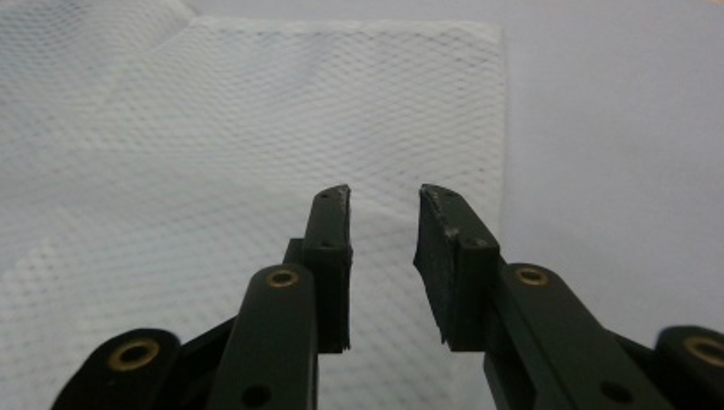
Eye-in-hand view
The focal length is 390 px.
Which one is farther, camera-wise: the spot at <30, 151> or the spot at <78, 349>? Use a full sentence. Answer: Comparing how far the spot at <30, 151> and the spot at <78, 349> are from the camera, the farther is the spot at <30, 151>.
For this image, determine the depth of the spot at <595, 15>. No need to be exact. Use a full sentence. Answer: The photo places the spot at <595, 15> at a depth of 216 millimeters.
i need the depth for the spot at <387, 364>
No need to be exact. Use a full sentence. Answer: Seen from the camera, the spot at <387, 364> lies at a depth of 143 millimeters.
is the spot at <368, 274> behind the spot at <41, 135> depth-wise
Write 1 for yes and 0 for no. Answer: 0
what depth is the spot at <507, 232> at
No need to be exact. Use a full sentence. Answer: The spot at <507, 232> lies at roughly 162 millimeters from the camera.
